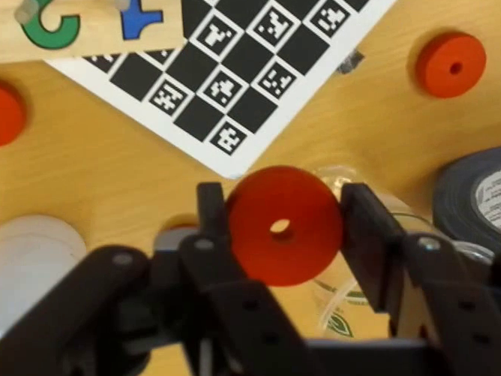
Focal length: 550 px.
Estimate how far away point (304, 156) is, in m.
0.327
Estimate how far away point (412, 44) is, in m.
0.304
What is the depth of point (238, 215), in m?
0.168
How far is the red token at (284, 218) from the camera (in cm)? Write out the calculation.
Physical size ≈ 3.7 cm
Edges: (279, 166), (292, 286)
Size in pixels = √((292 - 279)² + (286 - 166)²) = 121 px
Distance from the camera = focal length · physical size / size in pixels = 550 · 3.7 / 121 = 16.8 cm
